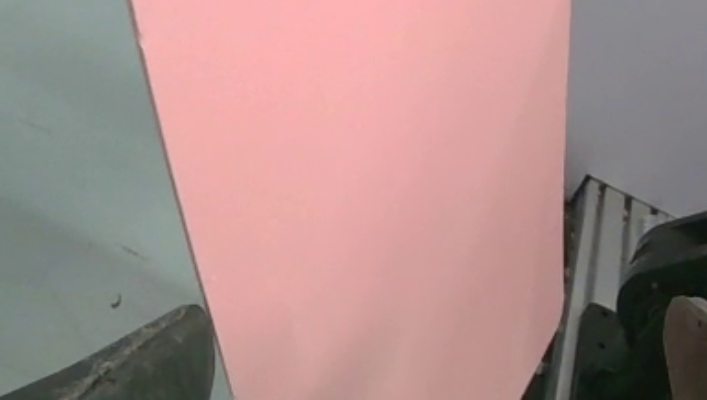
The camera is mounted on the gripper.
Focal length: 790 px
The surface at (258, 33) and the surface at (652, 206): which of them is farther from the lens? the surface at (652, 206)
The surface at (364, 250) and the surface at (476, 360): which of them is farther from the lens? the surface at (476, 360)
The surface at (15, 250) and the surface at (201, 391): which of them is farther from the lens? the surface at (15, 250)
What's the distance to the surface at (527, 164) from the camera position? 31.3 cm
